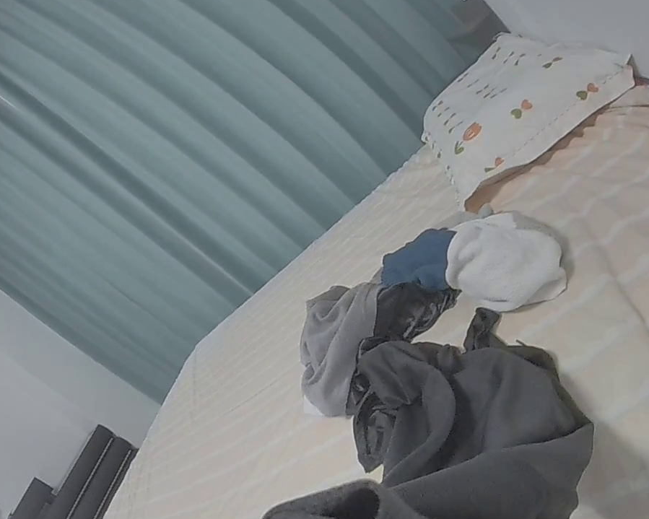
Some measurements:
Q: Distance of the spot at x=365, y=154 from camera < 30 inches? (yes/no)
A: no
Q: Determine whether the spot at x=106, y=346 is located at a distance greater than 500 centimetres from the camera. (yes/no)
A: no
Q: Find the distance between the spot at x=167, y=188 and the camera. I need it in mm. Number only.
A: 1852
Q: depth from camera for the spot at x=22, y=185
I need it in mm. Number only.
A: 1891
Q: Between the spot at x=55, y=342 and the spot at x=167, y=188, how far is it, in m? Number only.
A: 1.81
